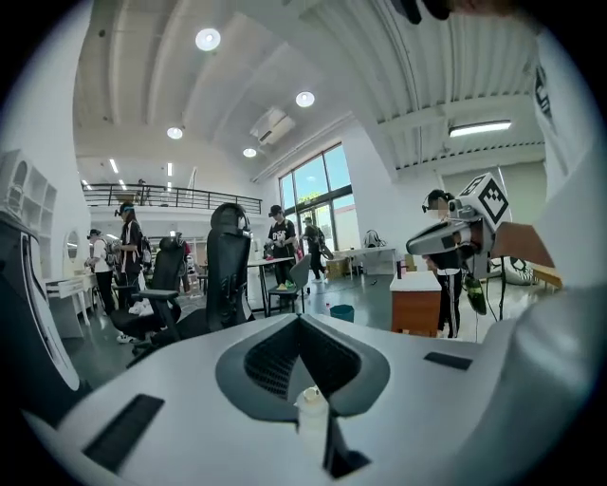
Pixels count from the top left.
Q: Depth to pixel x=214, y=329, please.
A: 1.8 ft
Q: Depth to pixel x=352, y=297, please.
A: 7.0 ft
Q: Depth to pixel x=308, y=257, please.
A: 5.2 ft
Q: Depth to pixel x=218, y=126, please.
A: 12.2 ft
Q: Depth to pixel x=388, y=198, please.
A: 10.2 ft
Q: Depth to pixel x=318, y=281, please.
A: 11.5 ft
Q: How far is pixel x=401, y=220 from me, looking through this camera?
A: 9.7 ft
